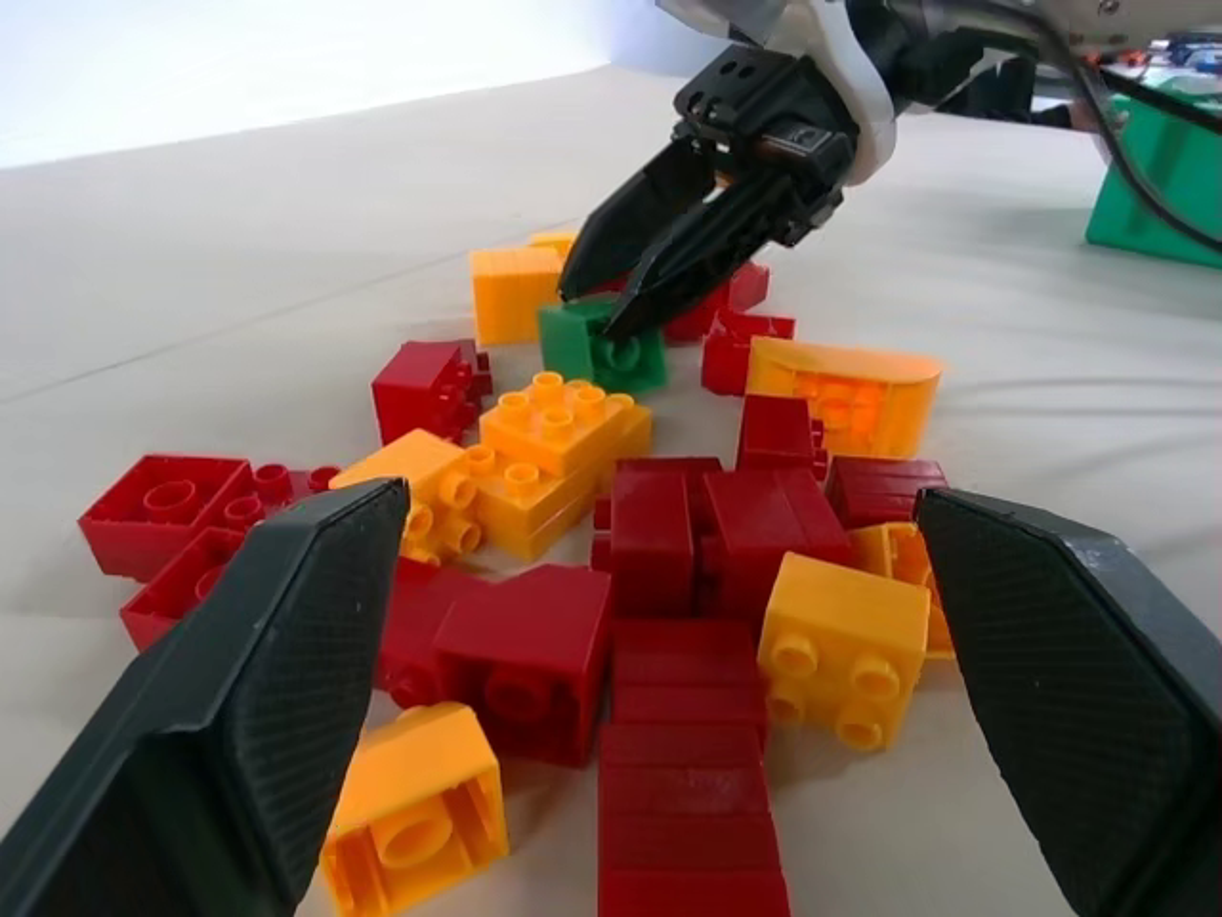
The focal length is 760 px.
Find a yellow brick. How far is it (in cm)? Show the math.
Location: (842, 640)
Endpoints: (762, 634), (917, 675)
Size in the image = √((917 - 762)² + (675 - 634)²) = 160 px
Actual size ≈ 3.0 cm
Depth = focal length · actual size / size in the image = 760 · 3.0 / 160 = 14.2 cm
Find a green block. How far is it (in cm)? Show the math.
Location: (631, 367)
Endpoints: (543, 350), (661, 340)
Size in the image = √((661 - 543)² + (350 - 340)²) = 118 px
Actual size ≈ 4.3 cm
Depth = focal length · actual size / size in the image = 760 · 4.3 / 118 = 27.7 cm
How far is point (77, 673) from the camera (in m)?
0.18
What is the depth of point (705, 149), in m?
0.27
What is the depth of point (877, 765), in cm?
15.4
